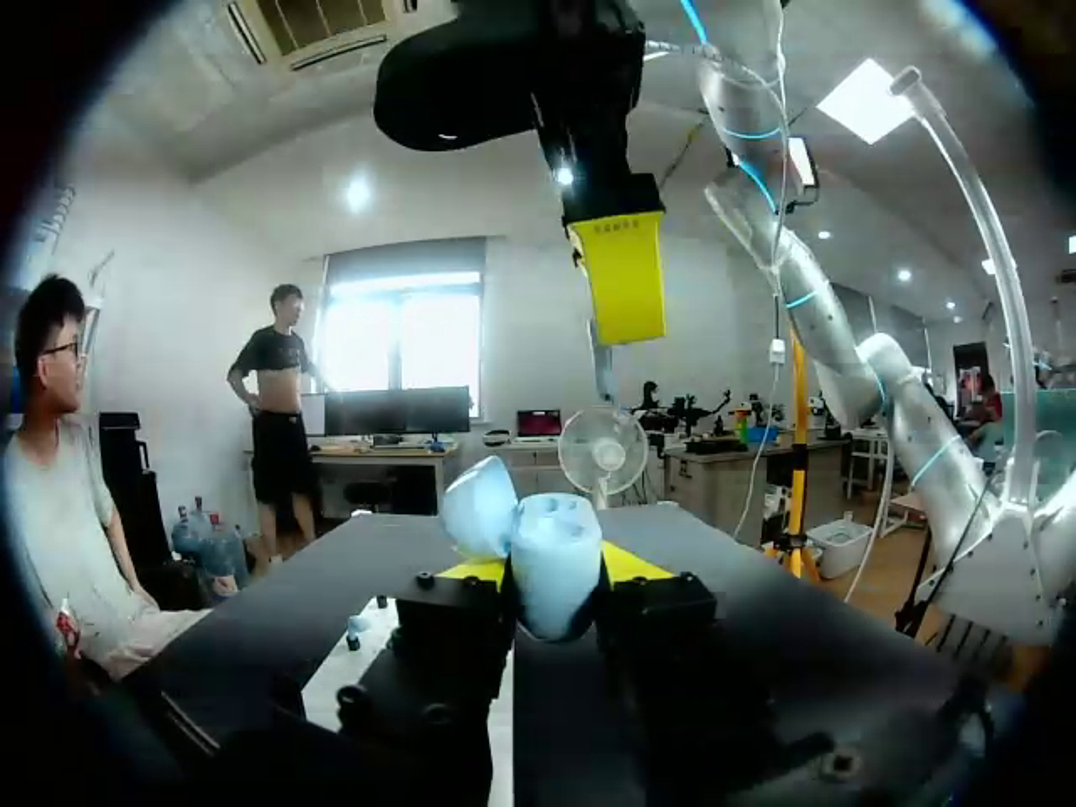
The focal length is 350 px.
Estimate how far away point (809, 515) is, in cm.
149.2
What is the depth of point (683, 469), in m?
1.575
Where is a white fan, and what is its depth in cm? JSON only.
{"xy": [602, 449], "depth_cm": 111.2}
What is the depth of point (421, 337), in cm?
280.2
